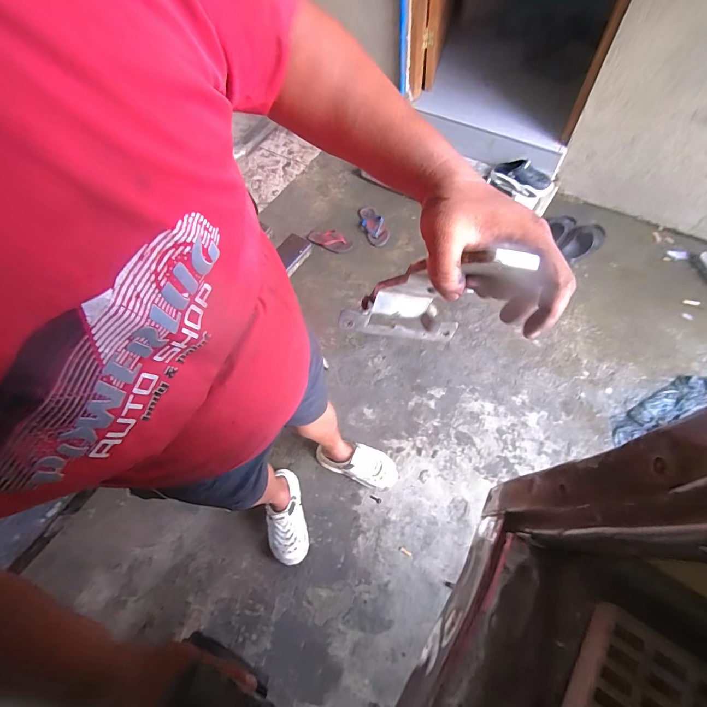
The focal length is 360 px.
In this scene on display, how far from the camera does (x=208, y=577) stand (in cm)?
123.4

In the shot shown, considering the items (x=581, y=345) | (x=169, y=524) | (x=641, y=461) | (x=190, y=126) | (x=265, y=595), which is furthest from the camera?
(x=581, y=345)

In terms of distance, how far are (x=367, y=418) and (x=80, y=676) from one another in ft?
3.787

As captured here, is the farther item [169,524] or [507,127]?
[507,127]

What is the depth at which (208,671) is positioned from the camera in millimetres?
291

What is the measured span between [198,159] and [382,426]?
1284mm

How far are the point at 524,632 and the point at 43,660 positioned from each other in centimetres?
45.4

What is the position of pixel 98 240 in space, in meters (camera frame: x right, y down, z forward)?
(-0.133, -0.059, 0.189)

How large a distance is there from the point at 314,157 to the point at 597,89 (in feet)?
4.628

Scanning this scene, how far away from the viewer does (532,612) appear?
38.4 centimetres

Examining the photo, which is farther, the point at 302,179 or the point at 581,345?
the point at 302,179

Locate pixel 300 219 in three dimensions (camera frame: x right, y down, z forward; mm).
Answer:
(-282, -706, 1914)

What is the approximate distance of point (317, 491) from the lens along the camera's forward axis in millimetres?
1331

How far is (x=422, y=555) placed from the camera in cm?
121.1

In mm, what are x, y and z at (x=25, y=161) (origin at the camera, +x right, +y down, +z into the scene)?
(-139, -82, 154)

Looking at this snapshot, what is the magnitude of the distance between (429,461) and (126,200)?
1317 millimetres

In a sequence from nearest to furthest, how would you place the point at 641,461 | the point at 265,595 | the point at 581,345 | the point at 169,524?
1. the point at 641,461
2. the point at 265,595
3. the point at 169,524
4. the point at 581,345

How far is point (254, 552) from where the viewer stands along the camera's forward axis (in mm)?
1260

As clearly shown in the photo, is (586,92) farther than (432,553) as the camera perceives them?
Yes

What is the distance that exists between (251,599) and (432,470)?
74.5cm

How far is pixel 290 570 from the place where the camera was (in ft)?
4.015

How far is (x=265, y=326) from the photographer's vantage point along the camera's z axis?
36.5 centimetres

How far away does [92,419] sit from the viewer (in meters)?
0.239
